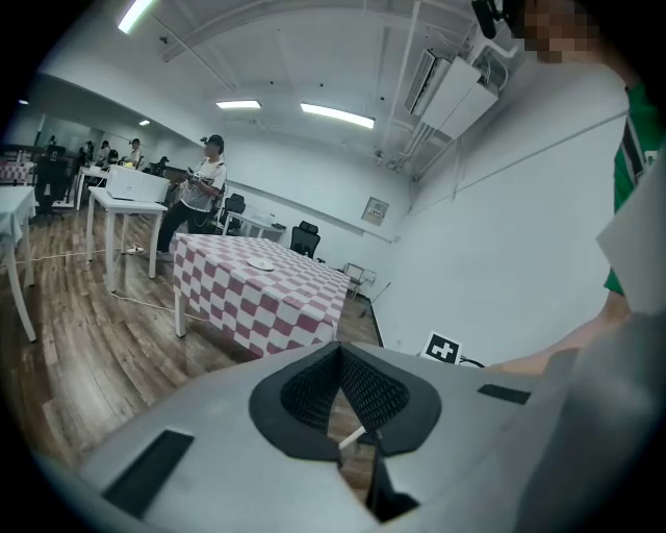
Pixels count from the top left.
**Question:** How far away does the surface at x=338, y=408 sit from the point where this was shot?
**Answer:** 87 centimetres

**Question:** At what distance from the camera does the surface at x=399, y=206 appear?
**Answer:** 318 centimetres

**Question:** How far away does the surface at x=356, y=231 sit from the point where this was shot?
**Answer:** 334 centimetres

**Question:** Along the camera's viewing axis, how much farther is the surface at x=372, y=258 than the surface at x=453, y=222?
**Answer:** 200 centimetres

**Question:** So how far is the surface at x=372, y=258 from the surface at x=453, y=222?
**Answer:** 207 centimetres

